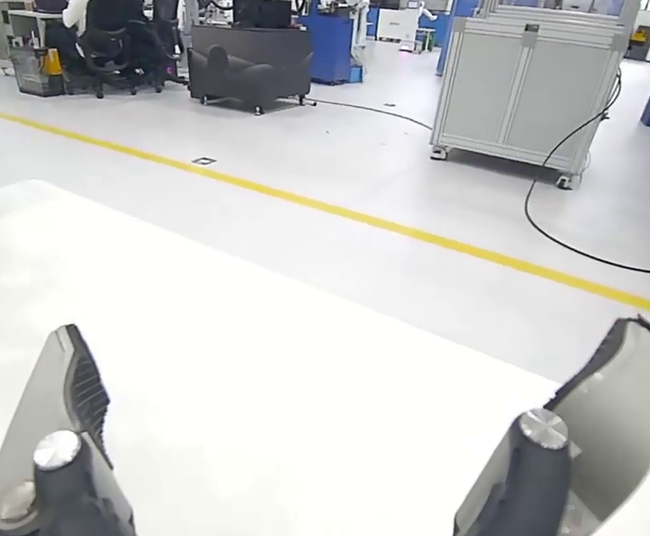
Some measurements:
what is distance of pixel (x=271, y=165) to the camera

110.1 inches

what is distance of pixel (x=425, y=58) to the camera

241.8 inches

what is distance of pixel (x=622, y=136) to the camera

148.6 inches

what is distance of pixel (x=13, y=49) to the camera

155.6 inches

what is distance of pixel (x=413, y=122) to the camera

151.5 inches

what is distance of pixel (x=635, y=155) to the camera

131.5 inches

